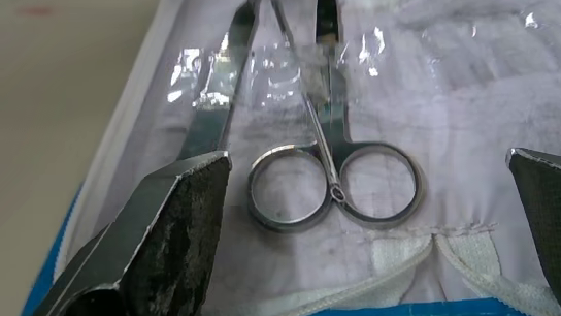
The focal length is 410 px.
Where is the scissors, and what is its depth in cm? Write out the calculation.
Pixel: (333, 149)
Edges: (263, 226), (364, 141)
Span in pixels = √((364 − 263)² + (226 − 141)²) = 132 px
True span ≈ 3.6 cm
Depth = focal length × true span / span in pixels = 410 × 3.6 / 132 = 11.2 cm
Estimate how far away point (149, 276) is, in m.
0.06
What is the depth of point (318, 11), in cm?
16.2
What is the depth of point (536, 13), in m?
0.15
